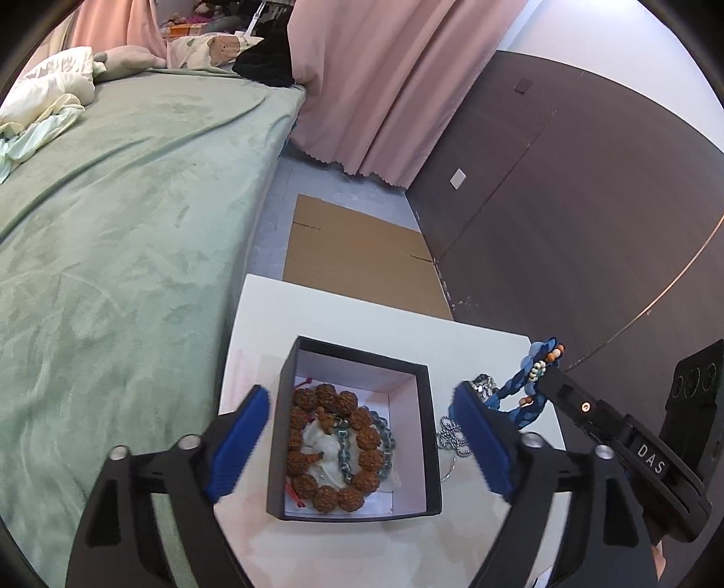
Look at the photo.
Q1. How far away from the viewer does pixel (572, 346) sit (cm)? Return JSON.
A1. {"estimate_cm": 61.0}

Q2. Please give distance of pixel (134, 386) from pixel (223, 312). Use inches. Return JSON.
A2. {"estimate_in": 4.5}

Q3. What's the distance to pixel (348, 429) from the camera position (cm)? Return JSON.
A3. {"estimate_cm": 20.0}

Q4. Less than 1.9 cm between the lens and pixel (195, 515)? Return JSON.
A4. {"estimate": false}

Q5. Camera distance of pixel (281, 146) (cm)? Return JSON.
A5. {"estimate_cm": 66.7}

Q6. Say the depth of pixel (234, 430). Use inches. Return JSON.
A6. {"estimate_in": 3.0}

